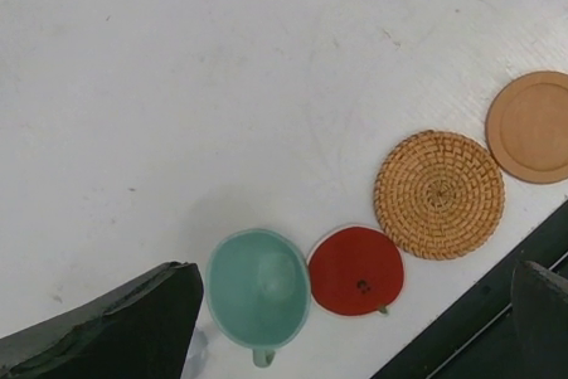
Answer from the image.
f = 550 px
Operator: If the tan coaster at [441, 193] were shoved to the right across the picture, would it head toward the middle or the edge?
Robot: the edge
Operator: If the image is split into two equal columns numbered 0 and 1 from the left, which holds the tan coaster at [441, 193], column 0 or column 1?
Robot: column 1
Operator: From the camera's view, which way, left or right, would the mint green cup need to slide to meet the gripper?
Robot: right
